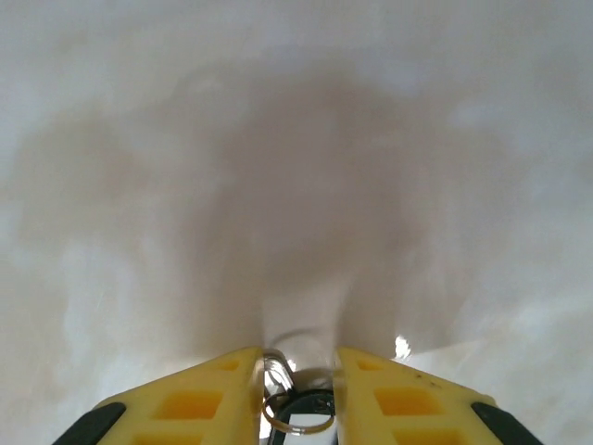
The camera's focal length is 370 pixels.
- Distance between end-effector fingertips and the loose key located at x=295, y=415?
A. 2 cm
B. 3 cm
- A.
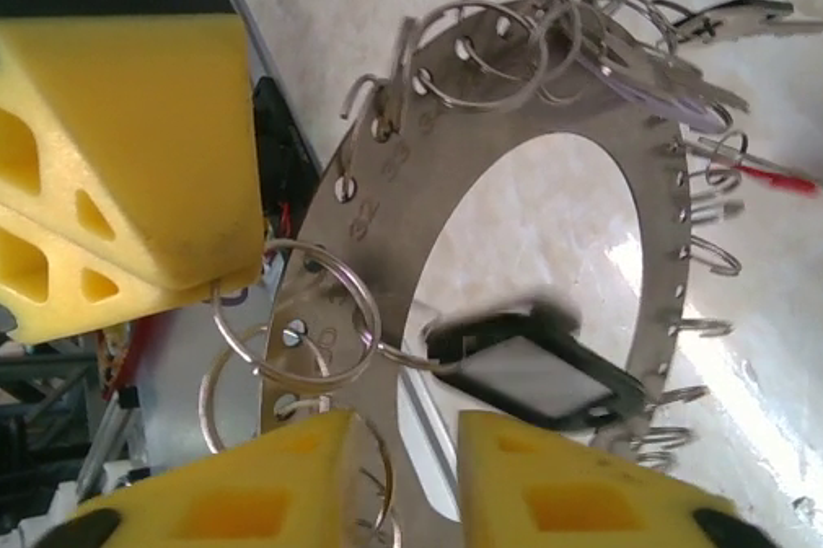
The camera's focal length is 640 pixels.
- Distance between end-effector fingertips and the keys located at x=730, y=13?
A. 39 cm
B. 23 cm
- B.
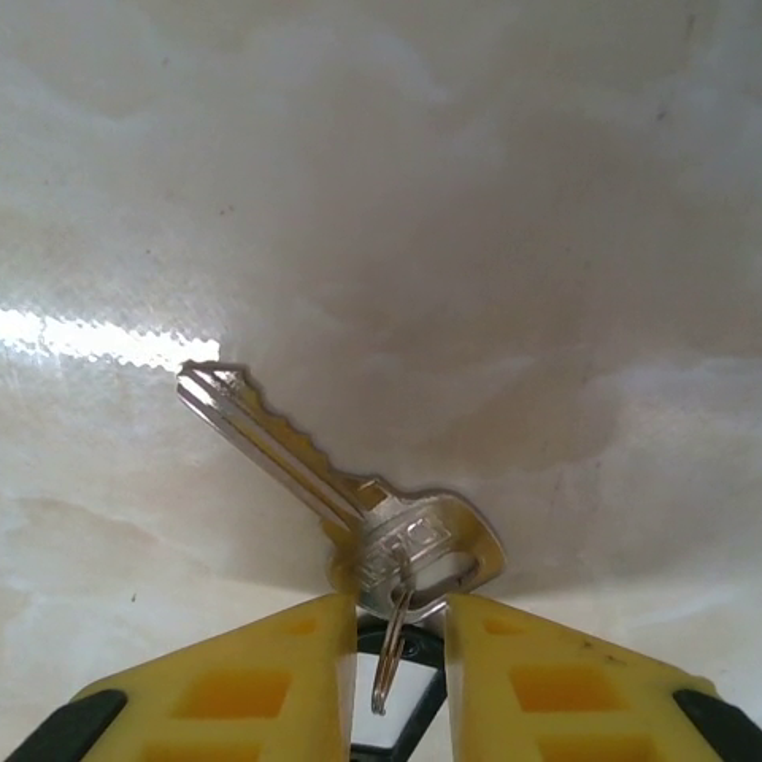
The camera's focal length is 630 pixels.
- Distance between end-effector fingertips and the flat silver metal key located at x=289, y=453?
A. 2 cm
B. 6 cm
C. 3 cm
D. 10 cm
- C.
